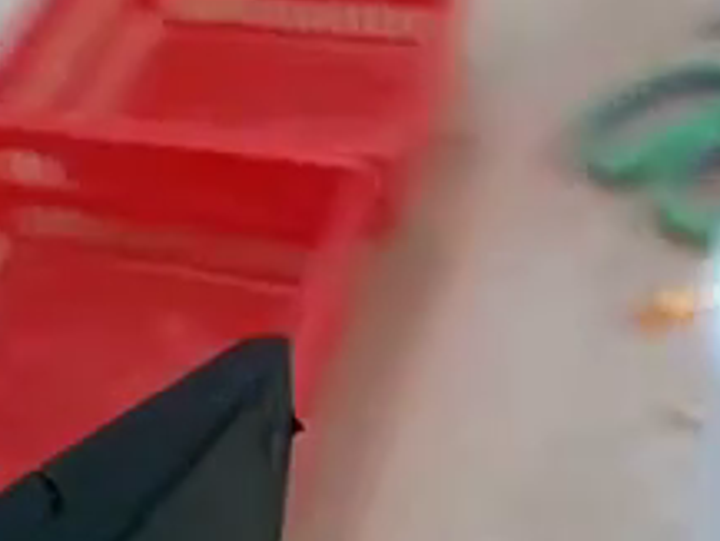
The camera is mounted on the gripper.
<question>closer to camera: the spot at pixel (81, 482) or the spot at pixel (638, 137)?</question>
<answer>The spot at pixel (81, 482)</answer>
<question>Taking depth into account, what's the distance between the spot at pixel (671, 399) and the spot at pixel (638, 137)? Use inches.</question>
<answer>4.1 inches</answer>
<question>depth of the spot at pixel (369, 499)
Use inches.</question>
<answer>12.4 inches</answer>
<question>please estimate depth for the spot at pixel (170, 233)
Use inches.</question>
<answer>15.0 inches</answer>
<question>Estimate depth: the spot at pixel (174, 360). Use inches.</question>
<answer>14.0 inches</answer>
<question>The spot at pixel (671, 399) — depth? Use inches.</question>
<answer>12.4 inches</answer>
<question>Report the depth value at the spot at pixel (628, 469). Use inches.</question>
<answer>12.0 inches</answer>
